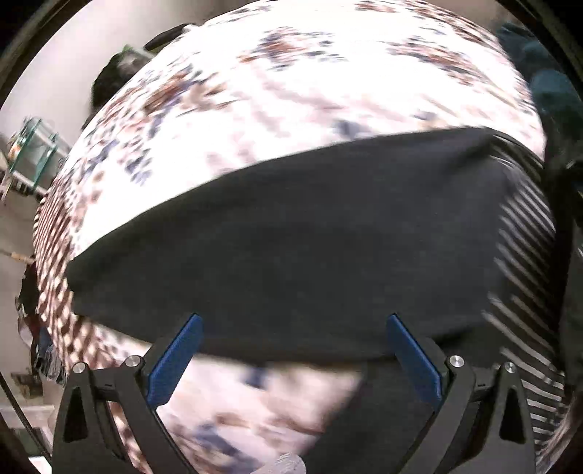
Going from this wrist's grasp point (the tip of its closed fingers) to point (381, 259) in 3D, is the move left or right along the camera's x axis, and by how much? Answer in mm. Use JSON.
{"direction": "right", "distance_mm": 65}

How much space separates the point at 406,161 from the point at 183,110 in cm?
27.4

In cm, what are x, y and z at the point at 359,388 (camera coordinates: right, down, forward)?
(4.7, 10.1, 13.2)

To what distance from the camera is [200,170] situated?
0.634 ft

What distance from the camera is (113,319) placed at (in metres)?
0.163

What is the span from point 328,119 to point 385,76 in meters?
0.138

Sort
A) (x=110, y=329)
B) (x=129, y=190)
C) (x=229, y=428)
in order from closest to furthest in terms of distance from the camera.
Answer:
(x=229, y=428) → (x=110, y=329) → (x=129, y=190)

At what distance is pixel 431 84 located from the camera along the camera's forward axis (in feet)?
0.683

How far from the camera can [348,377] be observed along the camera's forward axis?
13.6 cm

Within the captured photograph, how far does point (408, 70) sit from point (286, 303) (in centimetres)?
35.5

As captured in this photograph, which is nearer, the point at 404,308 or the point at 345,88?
the point at 404,308

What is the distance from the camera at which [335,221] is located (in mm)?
166

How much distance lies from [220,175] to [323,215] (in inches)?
3.94

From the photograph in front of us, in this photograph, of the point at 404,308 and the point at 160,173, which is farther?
the point at 160,173

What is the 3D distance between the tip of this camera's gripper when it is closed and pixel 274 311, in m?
0.030

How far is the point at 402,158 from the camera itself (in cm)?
17.6

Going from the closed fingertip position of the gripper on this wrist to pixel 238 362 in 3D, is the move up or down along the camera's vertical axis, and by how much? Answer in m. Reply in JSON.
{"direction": "down", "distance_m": 0.052}

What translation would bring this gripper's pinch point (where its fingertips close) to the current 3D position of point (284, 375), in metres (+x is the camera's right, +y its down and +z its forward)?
(-0.007, 0.058, 0.011)

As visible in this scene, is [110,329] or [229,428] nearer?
[229,428]

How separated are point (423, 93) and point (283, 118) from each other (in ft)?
0.639

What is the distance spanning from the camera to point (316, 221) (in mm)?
167

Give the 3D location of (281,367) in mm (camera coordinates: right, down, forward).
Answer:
(-9, 86, 143)

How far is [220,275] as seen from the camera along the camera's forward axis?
0.541 feet

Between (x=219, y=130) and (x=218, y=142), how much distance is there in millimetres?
19

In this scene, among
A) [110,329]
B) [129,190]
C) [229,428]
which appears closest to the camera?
[229,428]

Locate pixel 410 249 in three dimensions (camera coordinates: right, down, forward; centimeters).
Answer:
(9.0, 0.2, 15.6)

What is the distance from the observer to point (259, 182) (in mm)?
179
